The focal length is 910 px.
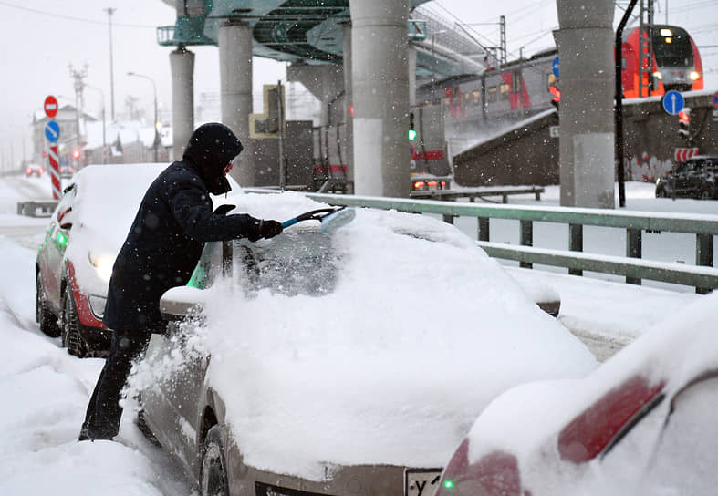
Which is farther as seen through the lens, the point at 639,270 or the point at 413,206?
the point at 413,206

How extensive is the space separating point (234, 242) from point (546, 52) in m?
45.8

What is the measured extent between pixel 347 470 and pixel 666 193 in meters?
31.9

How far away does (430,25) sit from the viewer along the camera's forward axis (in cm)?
6150

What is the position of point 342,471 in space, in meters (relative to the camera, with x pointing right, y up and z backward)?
(-0.05, -0.73, -2.96)

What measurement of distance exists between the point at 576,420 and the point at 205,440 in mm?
2257

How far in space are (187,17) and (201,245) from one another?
44.6 m

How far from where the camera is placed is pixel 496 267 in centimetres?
443

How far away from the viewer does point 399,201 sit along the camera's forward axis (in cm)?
1418

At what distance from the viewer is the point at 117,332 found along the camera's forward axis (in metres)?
4.69

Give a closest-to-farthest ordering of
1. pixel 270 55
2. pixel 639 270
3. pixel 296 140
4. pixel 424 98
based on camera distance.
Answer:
pixel 639 270 → pixel 296 140 → pixel 270 55 → pixel 424 98

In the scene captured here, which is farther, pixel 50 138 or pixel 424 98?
pixel 424 98

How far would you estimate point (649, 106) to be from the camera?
41.2 m

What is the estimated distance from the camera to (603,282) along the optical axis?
1056cm

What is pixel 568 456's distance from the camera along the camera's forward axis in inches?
64.1

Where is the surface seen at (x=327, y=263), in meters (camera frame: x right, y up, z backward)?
(-0.14, -0.07, -4.07)

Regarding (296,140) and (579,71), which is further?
(296,140)

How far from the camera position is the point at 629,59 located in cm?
4234

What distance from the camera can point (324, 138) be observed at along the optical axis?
43.7m

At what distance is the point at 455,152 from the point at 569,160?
94.3 feet

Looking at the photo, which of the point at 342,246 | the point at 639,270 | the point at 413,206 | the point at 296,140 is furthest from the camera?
the point at 296,140

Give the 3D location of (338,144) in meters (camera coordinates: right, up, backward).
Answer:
(-0.92, 4.76, -41.91)

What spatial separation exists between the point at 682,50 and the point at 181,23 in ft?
87.5
